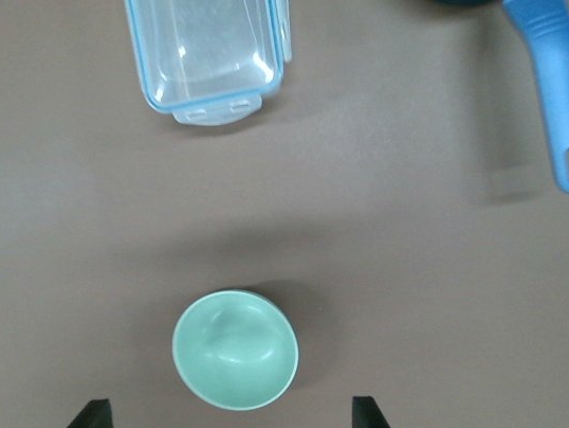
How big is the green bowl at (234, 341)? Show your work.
Physical span ≈ 13.4 cm
Edge pixels: (172, 350), (297, 350)
Apparent span = 297 − 172 = 125 px
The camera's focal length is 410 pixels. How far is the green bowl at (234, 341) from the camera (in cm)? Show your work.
Depth = focal length × physical span / apparent span = 410 × 13.4 / 125 = 44.0 cm
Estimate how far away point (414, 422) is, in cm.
46.7
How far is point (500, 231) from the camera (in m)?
0.414
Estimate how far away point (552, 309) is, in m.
0.421
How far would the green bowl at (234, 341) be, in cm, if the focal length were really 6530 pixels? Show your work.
Depth = focal length × physical span / apparent span = 6530 × 13.4 / 125 = 700.0 cm
